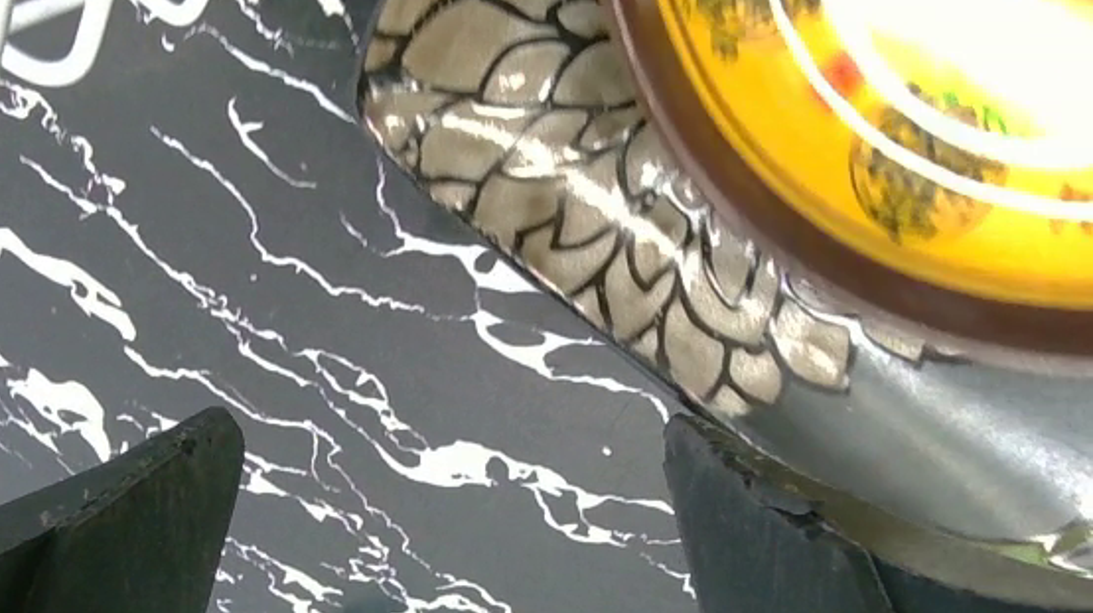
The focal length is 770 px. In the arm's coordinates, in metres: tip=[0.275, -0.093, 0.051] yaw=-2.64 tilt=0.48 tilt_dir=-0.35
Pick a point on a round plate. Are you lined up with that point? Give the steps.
Round plate: pixel (859, 30)
Spot straight below the gripper: (515, 327)
Error right in the image ≈ 0.057 m
Error up in the image ≈ 0.073 m
Image right, in the arm's axes = (cos(yaw), sin(yaw)) = (cos(-2.64), sin(-2.64)) = (-0.877, -0.481)
Image up, in the arm's axes = (-sin(yaw), cos(yaw)) = (0.481, -0.877)
Move = error right × image right + error up × image up = 0.057 × (-0.877, -0.481) + 0.073 × (0.481, -0.877) = (-0.015, -0.091) m
New position = tip + move = (0.275, -0.093) + (-0.015, -0.091) = (0.260, -0.184) m
Length of the move = √((-0.015)² + (-0.091)²) = 0.092 m
Lined up (within 0.02 m)? 0.092 ≥ 0.02, so no
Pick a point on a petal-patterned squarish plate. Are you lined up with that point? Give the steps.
Petal-patterned squarish plate: pixel (498, 95)
Spot straight below the gripper: (515, 327)
Error right in the image ≈ 0.000 m
Error up in the image ≈ 0.058 m
Image right, in the arm's axes = (cos(yaw), sin(yaw)) = (cos(-2.64), sin(-2.64)) = (-0.877, -0.481)
Image up, in the arm's axes = (-sin(yaw), cos(yaw)) = (0.481, -0.877)
Move = error right × image right + error up × image up = 0.000 × (-0.877, -0.481) + 0.058 × (0.481, -0.877) = (0.028, -0.051) m
New position = tip + move = (0.275, -0.093) + (0.028, -0.051) = (0.303, -0.144) m
Length of the move = √(0.028² + (-0.051)²) = 0.058 m
Lined up (within 0.02 m)? 0.058 ≥ 0.02, so no
